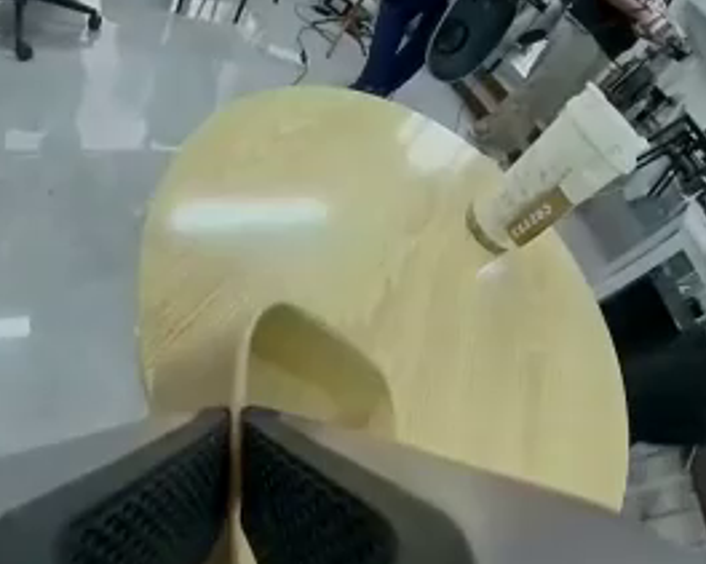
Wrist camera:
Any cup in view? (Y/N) Y
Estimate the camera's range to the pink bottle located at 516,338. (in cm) No pink bottle in view, so I can't say.
